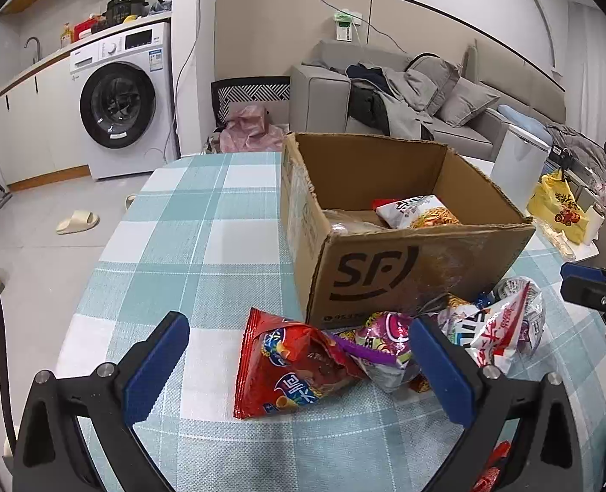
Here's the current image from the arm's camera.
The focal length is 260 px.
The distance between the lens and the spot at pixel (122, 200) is 1.465 m.
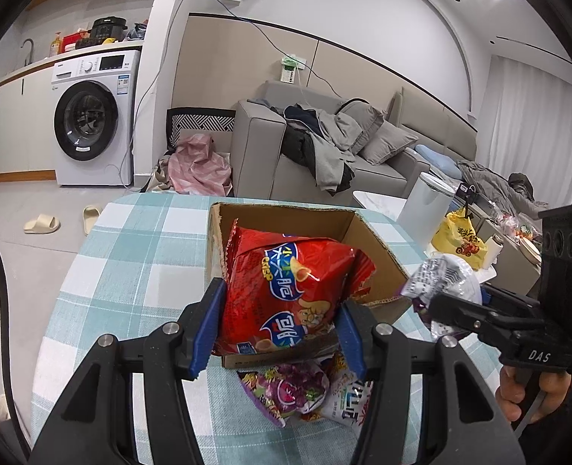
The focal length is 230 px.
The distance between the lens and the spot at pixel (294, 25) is 1.630 m.
